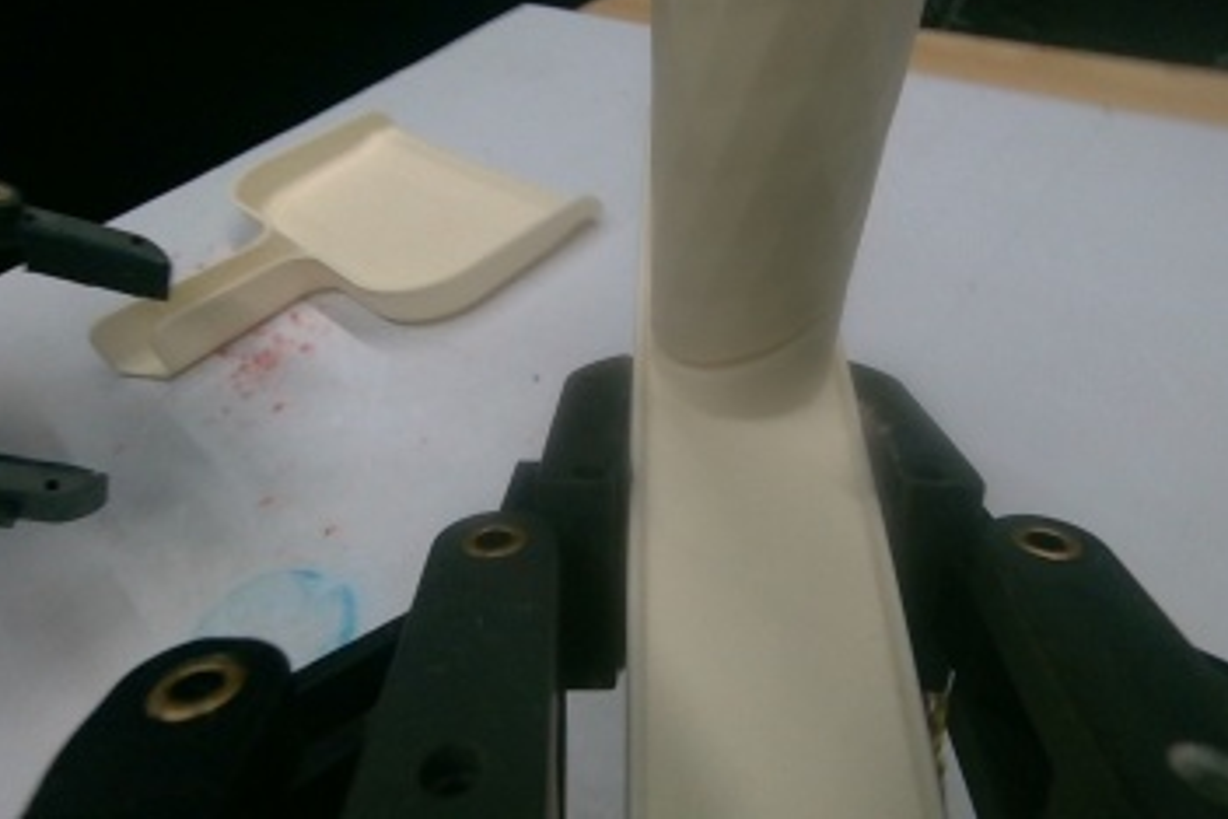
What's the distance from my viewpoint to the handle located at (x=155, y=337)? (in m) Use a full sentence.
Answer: The camera is separated from the handle located at (x=155, y=337) by 0.290 metres.
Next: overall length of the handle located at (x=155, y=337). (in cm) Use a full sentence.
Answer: In the real world, the longest dimension of the handle located at (x=155, y=337) is about 8.4 centimetres.
